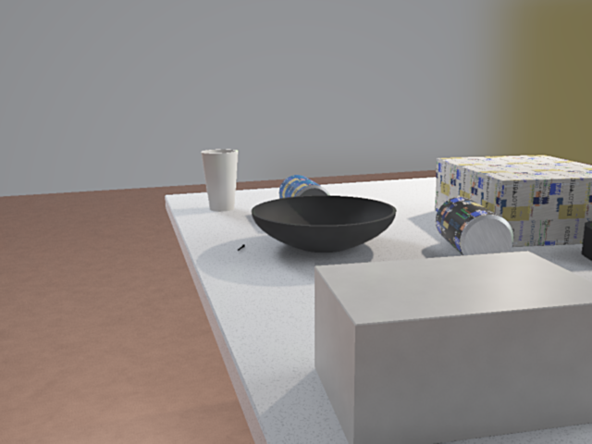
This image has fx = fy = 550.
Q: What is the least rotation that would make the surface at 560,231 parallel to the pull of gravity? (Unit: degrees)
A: about 0°
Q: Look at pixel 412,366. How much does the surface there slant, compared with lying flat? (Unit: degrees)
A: about 90°
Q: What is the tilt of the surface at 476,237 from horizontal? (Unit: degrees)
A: about 90°
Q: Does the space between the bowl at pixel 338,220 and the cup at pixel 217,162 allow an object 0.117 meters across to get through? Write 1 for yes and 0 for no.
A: 1
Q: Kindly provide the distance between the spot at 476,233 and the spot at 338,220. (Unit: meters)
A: about 0.237 meters
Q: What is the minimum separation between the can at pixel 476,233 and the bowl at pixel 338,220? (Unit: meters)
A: about 0.061 meters
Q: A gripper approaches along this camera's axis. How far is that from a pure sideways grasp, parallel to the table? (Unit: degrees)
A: about 14°
